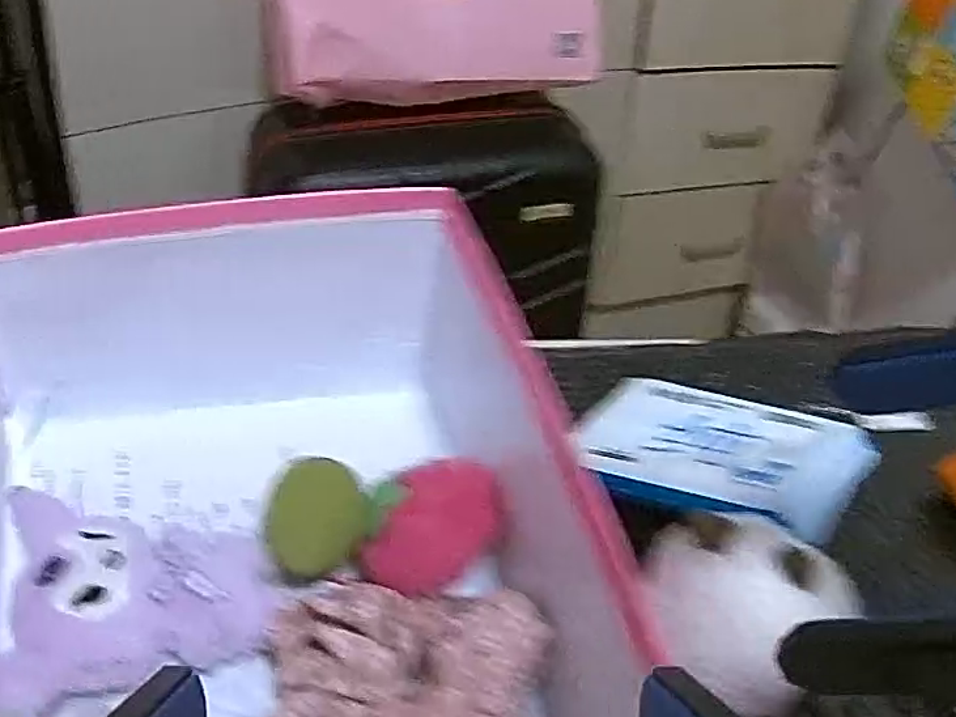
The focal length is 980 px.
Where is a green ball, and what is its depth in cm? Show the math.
Location: (317, 514)
Edges: (279, 566), (349, 470)
Size in the image = sqrt((349 - 279)**2 + (566 - 470)**2) = 119 px
Physical size ~ 4.5 cm
Depth = focal length * physical size / size in the image = 980 * 4.5 / 119 = 37.1 cm
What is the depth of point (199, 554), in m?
0.345
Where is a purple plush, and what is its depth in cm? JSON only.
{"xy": [113, 602], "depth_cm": 31.9}
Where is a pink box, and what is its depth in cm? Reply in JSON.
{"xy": [135, 360], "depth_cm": 41.2}
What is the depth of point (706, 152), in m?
1.251
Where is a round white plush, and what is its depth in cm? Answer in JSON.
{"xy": [723, 602], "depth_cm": 31.1}
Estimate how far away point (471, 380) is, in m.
0.376
